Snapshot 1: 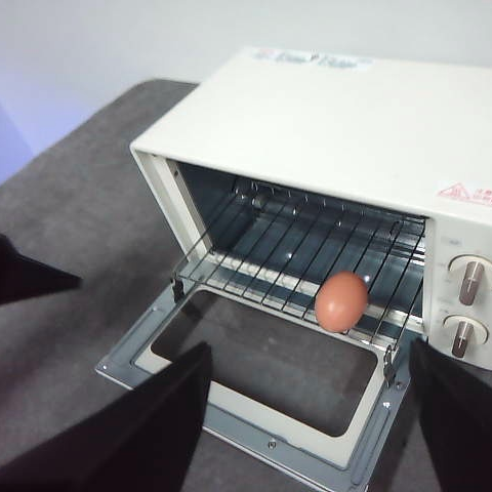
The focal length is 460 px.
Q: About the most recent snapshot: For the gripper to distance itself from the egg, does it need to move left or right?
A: left
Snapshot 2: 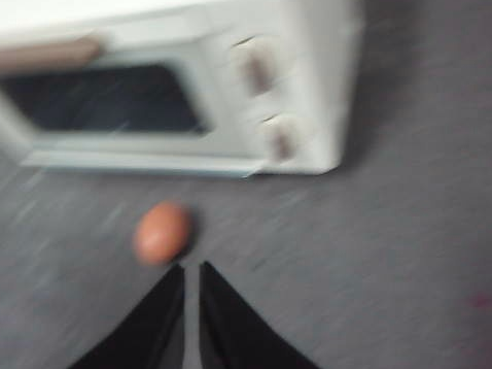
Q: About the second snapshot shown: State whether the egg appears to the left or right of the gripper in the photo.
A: left
